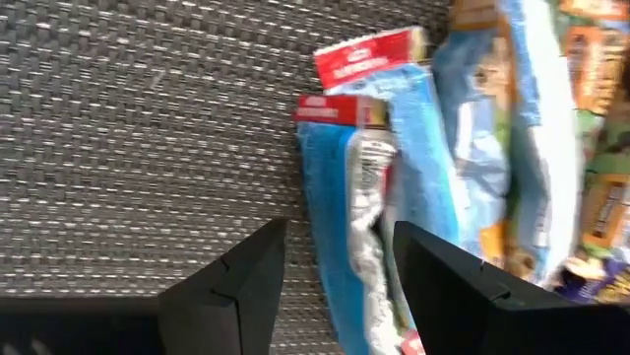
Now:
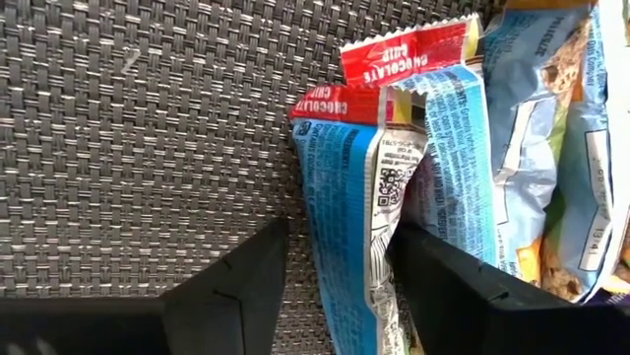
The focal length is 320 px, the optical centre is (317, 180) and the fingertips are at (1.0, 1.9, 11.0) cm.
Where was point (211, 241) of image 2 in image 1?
[218, 223]
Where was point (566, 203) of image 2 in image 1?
[517, 189]
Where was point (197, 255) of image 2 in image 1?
[207, 236]
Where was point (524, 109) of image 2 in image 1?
[465, 109]
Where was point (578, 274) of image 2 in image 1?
[533, 252]
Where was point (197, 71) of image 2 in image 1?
[207, 85]
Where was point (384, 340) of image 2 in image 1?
[370, 307]
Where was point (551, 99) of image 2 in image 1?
[487, 100]
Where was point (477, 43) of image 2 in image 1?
[425, 49]
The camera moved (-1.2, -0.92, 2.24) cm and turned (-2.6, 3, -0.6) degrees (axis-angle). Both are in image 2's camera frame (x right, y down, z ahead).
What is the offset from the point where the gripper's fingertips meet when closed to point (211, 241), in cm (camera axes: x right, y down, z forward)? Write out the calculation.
In image 1: (218, 223)
Lens distortion: small
With the camera's turn undone = (218, 223) rotated by (2.6, -3, 0.6) degrees = (199, 208)
Disparity in y = 208 − 241 = -33 px
Pixels from centre = 208 − 180 = 28 px
Depth = (focal length × move down − pixels from centre × move ahead) / disparity = (320 × (-0.92) − 28 × 2.24) / (-33) = (-294.4 − 62.72) / (-33) = -357.12 / (-33) = 10.8 cm
Right of the camera = (x − centre x) × depth / focal length = (211 − 317) × 10.8 / 320 = -3.6 cm
Down from the camera = (y − centre y) × depth / focal length = (241 − 180) × 10.8 / 320 = 2.1 cm
Offset = (right, down, depth) − fingertips = (-3.6, 2.1, 10.8) − (1.0, 1.9, 11.0) = (-4.6, 0.2, -0.2) cm
Between the fingers? maybe
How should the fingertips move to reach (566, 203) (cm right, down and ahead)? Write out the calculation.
In image 1: (517, 189)
Lens distortion: small
With the camera's turn undone = (517, 189) rotated by (2.6, -3, 0.6) degrees = (494, 176)
Disparity in x = 494 − 566 = -72 px
Pixels from centre = 494 − 317 = 177 px
Depth = (focal length × move right − pixels from centre × move ahead) / disparity = (320 × (-1.2) − 177 × 2.24) / (-72) = (-384 − 396.48) / (-72) = -780.48 / (-72) = 10.8 cm
Right of the camera = (x − centre x) × depth / focal length = (566 − 317) × 10.8 / 320 = 8.4 cm
Down from the camera = (y − centre y) × depth / focal length = (203 − 180) × 10.8 / 320 = 0.8 cm
Offset = (right, down, depth) − fingertips = (8.4, 0.8, 10.8) − (1.0, 1.9, 11.0) = (7.4, -1.1, -0.2) cm
Between the fingers? no
